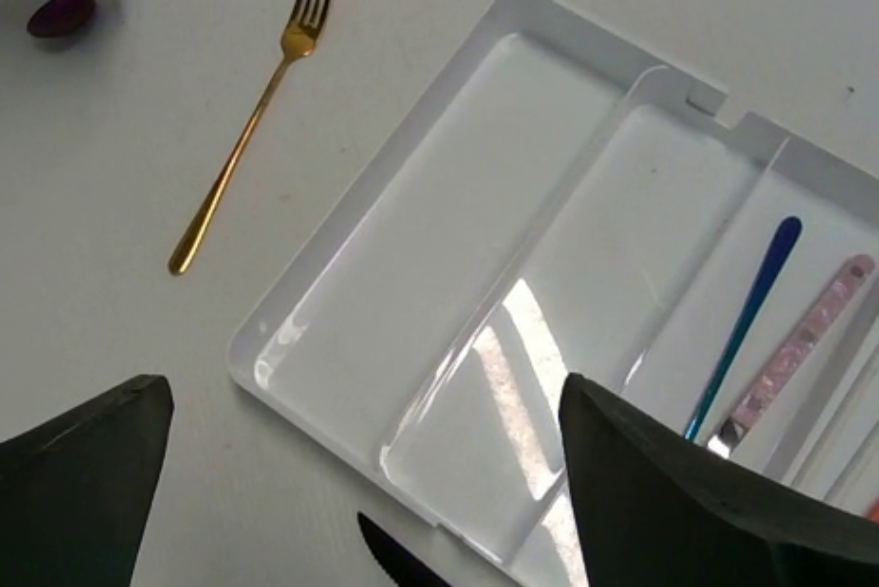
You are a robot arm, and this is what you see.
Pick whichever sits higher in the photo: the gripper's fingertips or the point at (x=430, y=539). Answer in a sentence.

In the photo, the gripper's fingertips appear higher than the point at (x=430, y=539).

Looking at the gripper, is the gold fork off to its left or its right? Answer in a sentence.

Horizontally, the gold fork is offset from the gripper to the left.

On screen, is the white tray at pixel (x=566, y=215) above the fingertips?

Yes.

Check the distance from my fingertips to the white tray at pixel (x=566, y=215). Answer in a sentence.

The white tray is located 29.0 cm from the end effector's fingertips.

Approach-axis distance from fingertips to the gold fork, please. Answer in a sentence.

Only counting the approach direction, the gold fork is forward of the fingertip plane by 34.3 cm.

